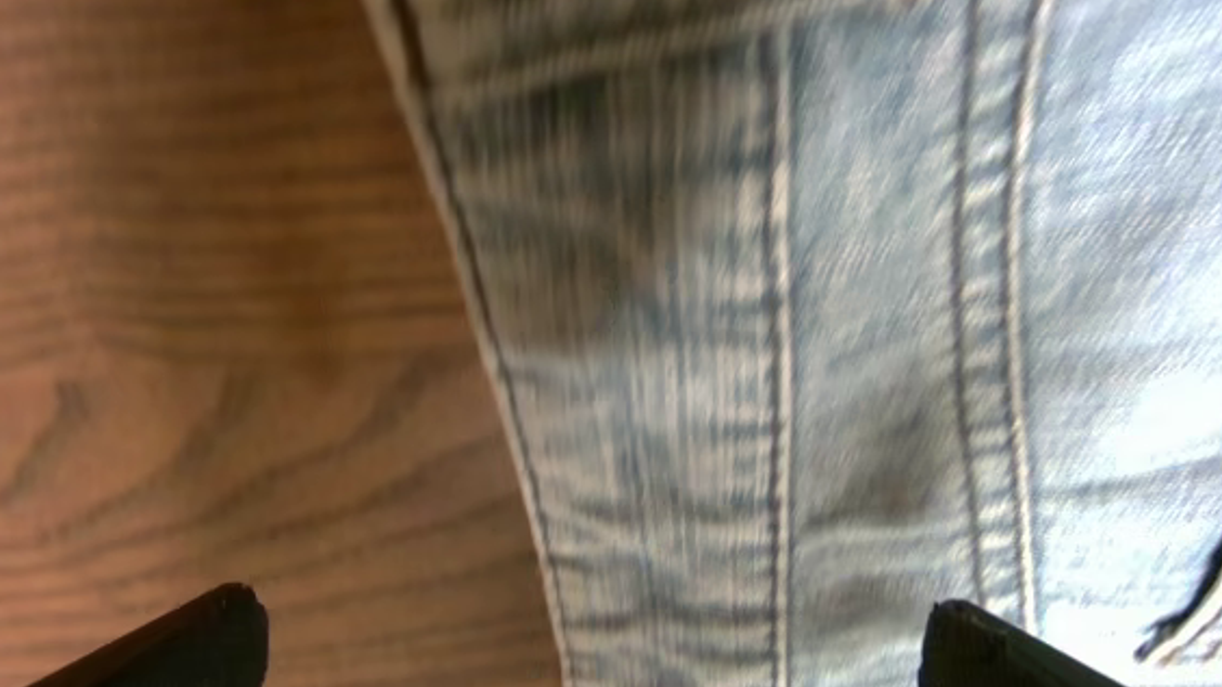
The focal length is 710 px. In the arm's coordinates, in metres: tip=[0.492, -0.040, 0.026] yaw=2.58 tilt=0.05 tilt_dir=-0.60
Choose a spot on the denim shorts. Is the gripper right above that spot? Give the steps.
Denim shorts: at (867, 222)
Going straight down, the gripper lands at: (602, 495)
Offset right in the image: about 0.037 m
Offset up in the image: about 0.049 m
Image right, in the arm's axes = (cos(yaw), sin(yaw)) = (cos(2.58), sin(2.58)) = (-0.846, 0.533)
Image up, in the arm's axes = (-sin(yaw), cos(yaw)) = (-0.533, -0.846)
Move = offset right * image right + offset up * image up = 0.037 * (-0.846, 0.533) + 0.049 * (-0.533, -0.846) = (-0.057, -0.022) m
New position = tip + move = (0.492, -0.040) + (-0.057, -0.022) = (0.435, -0.062) m
Length of the move = sqrt((-0.057)^2 + (-0.022)^2) = 0.061 m
Lined up (within 0.02 m)? 0.061 >= 0.02, so no
